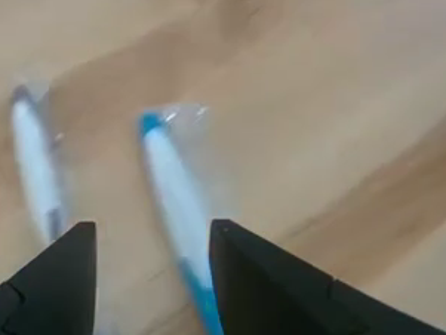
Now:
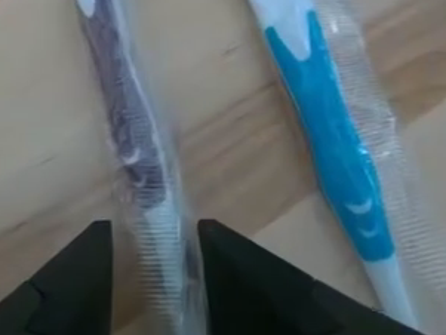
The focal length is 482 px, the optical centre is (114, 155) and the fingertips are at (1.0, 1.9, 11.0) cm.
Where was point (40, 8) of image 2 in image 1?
[4, 241]
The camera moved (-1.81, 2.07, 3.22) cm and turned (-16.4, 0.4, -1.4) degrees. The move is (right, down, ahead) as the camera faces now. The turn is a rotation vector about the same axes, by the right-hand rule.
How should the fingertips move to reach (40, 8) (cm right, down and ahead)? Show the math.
In image 1: (4, 241)
Lens distortion: small
Corrected for the turn = (4, 241) rotated by (16.4, -0.4, 1.4) degrees = (1, 99)
Shift in y = 99 - 8 = 91 px
Pixels from centre = 99 - 155 = -56 px
Depth = (focal length * move down - pixels from centre * move ahead) / shift = (482 * 2.07 - (-56) * 3.22) / 91 = (997.74 - (-180.32)) / 91 = 1178.06 / 91 = 12.9 cm
Right of the camera = (x - centre x) * depth / focal length = (40 - 114) * 12.9 / 482 = -2.0 cm
Down from the camera = (y - centre y) * depth / focal length = (8 - 155) * 12.9 / 482 = -3.9 cm
Offset = (right, down, depth) - fingertips = (-2.0, -3.9, 12.9) - (1.0, 1.9, 11.0) = (-3.0, -5.8, 1.9) cm
If I closed now, would that point be between the fingertips? no
